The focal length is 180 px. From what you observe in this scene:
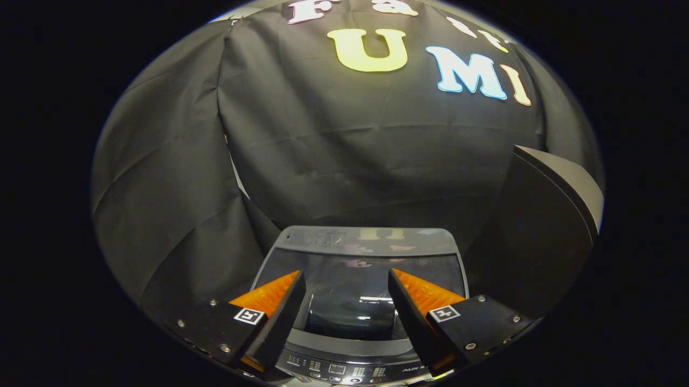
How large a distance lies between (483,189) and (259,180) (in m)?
1.022

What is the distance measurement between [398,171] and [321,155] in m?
0.314

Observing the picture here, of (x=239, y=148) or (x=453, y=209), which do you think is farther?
(x=453, y=209)

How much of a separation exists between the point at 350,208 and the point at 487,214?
0.764 m

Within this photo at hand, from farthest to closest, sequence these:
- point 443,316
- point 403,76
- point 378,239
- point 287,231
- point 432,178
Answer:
point 432,178 → point 403,76 → point 287,231 → point 378,239 → point 443,316

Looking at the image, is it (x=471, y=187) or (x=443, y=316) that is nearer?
(x=443, y=316)

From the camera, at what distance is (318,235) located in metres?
0.374

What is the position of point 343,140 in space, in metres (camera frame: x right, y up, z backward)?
(-0.022, 0.257, -0.622)

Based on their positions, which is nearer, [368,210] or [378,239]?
[378,239]

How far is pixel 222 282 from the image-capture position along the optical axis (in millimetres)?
507

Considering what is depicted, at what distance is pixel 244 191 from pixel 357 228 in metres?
0.537

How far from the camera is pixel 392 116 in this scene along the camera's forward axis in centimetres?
58.2

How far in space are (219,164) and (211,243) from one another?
0.336 meters

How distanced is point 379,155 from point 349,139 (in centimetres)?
13.3

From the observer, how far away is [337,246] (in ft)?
1.124

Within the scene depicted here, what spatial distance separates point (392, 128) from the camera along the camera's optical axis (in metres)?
0.605

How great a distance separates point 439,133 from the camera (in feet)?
1.970

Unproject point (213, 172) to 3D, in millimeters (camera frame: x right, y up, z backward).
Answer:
(-481, 113, -483)

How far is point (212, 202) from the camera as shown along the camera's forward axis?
0.493 meters

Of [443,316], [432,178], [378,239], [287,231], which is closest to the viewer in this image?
[443,316]

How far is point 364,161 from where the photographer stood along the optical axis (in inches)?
26.36

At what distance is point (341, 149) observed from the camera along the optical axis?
2.112ft

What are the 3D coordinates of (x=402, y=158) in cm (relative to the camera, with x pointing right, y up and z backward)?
(21.0, 19.1, -66.4)
